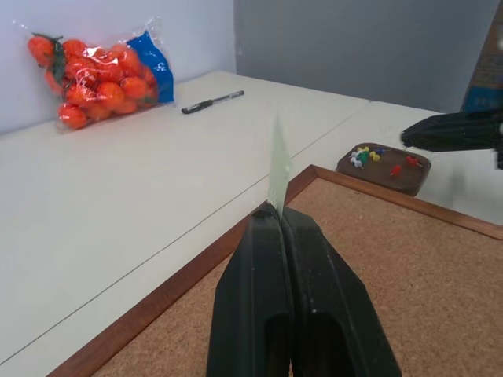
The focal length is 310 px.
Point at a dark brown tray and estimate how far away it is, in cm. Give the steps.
Pixel: (376, 173)
Edges: (346, 153), (424, 178)
Size in the image = √((424 − 346)² + (178 − 153)²) = 82 px
Physical size ≈ 8.6 cm
Depth = focal length × physical size / size in the image = 310 × 8.6 / 82 = 32.5 cm
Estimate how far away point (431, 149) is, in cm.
29.3
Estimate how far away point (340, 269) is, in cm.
6.8
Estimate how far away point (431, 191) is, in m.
0.32
